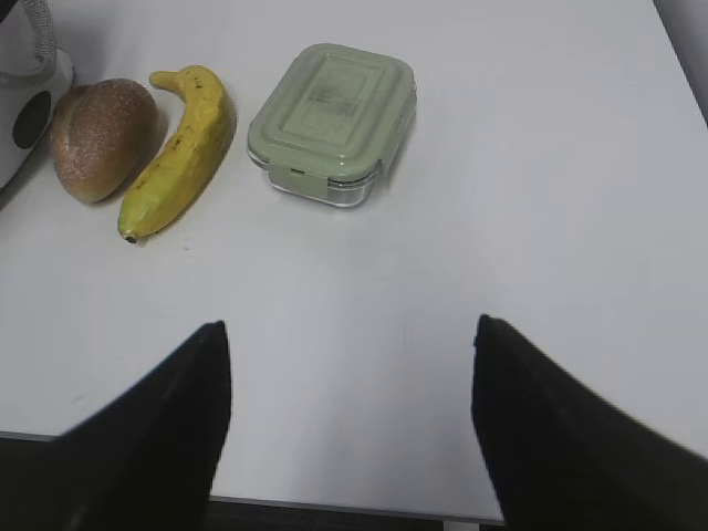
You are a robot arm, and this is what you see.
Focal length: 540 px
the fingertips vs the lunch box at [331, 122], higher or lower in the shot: Lower.
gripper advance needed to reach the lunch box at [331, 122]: 308 millimeters.
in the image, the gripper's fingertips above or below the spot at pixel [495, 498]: Above.
